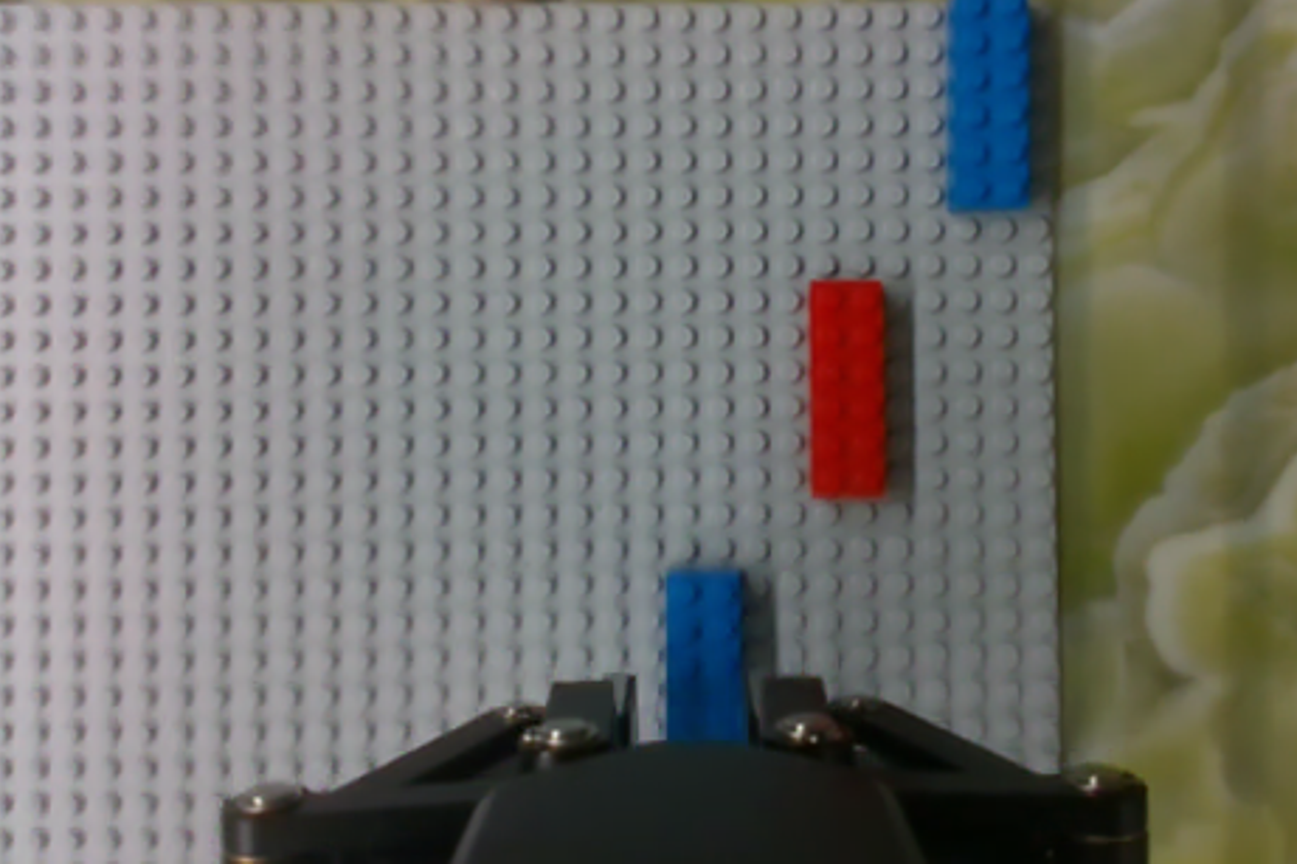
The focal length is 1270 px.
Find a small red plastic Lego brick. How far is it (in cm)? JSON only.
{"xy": [845, 299], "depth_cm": 27.5}
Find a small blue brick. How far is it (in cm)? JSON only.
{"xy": [988, 9], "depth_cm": 27.4}
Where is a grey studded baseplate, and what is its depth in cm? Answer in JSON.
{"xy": [305, 288], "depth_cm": 28.3}
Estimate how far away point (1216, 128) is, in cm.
28.7
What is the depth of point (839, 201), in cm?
28.5
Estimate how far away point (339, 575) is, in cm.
28.2
